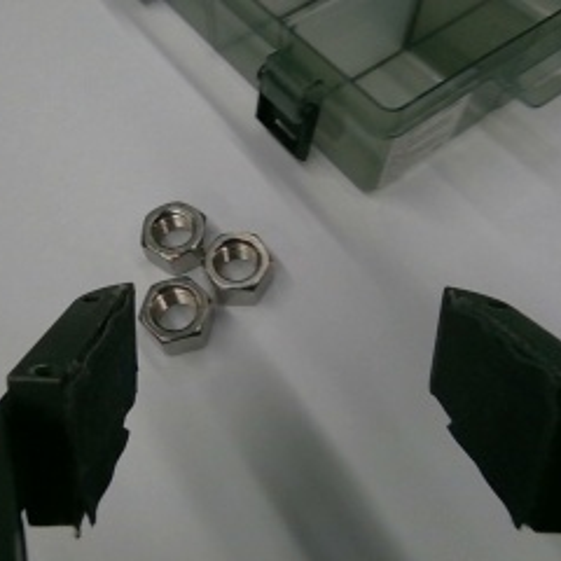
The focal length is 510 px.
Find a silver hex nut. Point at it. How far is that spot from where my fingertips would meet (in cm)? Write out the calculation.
Where the fingertips would meet: pixel (275, 310), depth ≈ 11.2 cm
Silver hex nut: pixel (171, 239), depth ≈ 17.9 cm
Forward = object depth − fingertip depth = 17.9 − 11.2 = 6.7 cm
Right of the fingertips ≈ -3.1 cm
Down from the fingertips ≈ -2.1 cm
Straight-line distance = √(forward² + right² + down²) = √(6.7² + (-3.1)² + (-2.1)²) = 7.7 cm
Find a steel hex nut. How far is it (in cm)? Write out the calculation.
Pixel: (237, 255)
Edge pixels: (239, 234), (239, 305)
Span in pixels = 305 − 234 = 71 px
Actual span ≈ 2.3 cm
Depth = focal length × actual span / span in pixels = 510 × 2.3 / 71 = 16.5 cm
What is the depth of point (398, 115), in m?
0.15
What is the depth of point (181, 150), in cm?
19.7
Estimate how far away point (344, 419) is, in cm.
15.0
